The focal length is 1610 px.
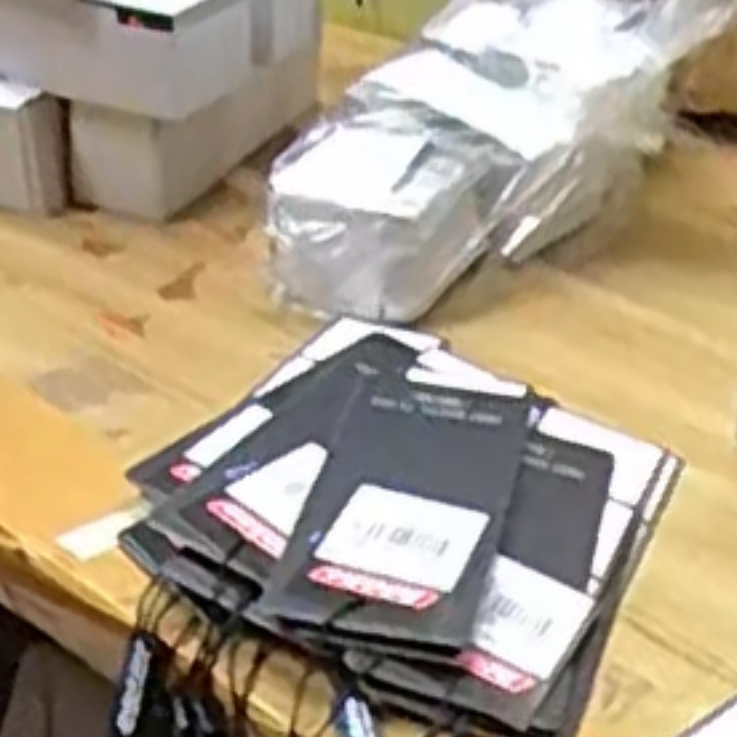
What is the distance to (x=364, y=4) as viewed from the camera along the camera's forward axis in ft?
2.370

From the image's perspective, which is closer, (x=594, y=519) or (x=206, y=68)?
(x=594, y=519)

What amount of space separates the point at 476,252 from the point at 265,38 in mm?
123

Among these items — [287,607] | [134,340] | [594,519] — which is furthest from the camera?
[134,340]

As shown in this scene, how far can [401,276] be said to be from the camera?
51.1cm

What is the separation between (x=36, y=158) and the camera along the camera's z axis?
0.569 meters

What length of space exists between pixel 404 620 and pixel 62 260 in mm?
233

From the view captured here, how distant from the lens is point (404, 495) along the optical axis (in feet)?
1.339

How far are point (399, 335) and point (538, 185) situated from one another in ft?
0.226

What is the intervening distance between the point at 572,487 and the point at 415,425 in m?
0.046

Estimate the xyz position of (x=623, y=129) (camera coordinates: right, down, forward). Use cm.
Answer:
(8.2, -7.7, 52.0)

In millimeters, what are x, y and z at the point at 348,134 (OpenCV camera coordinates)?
(-7, -77, 532)

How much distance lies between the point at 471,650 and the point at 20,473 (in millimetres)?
147

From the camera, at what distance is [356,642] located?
368mm

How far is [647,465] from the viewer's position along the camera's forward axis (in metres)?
0.450

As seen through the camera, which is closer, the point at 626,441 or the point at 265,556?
the point at 265,556

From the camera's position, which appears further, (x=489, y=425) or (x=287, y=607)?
(x=489, y=425)

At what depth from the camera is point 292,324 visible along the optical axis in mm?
519

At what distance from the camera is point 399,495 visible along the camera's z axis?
1.339ft

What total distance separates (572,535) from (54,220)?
0.805 ft

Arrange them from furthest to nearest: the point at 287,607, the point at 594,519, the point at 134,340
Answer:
the point at 134,340, the point at 594,519, the point at 287,607

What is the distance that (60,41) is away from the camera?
1.828 ft

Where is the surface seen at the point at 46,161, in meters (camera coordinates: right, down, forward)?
(-0.114, -0.073, 0.569)
